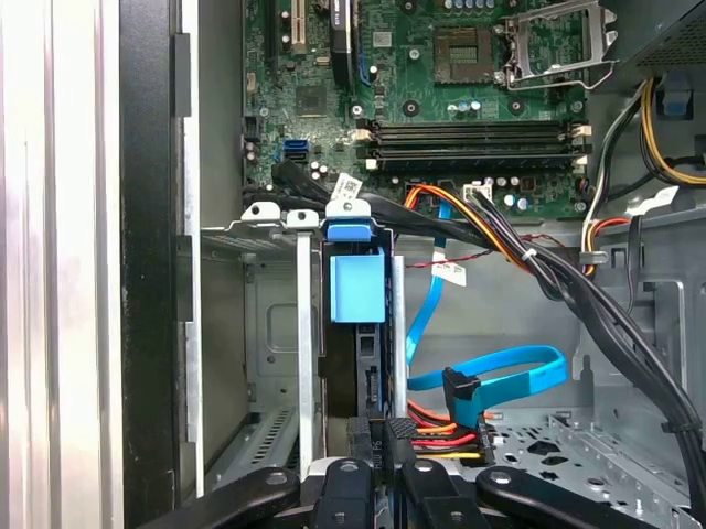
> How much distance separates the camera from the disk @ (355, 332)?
about 17.5 cm
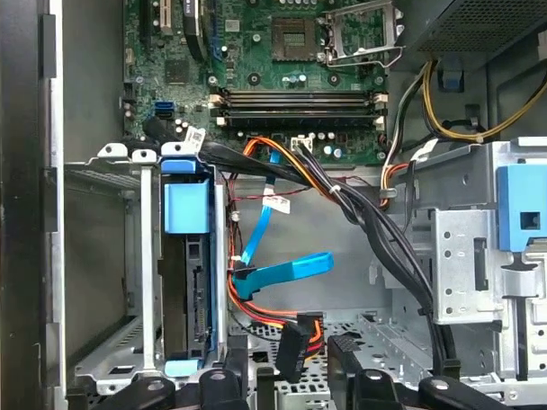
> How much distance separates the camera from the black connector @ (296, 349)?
about 16.9 cm
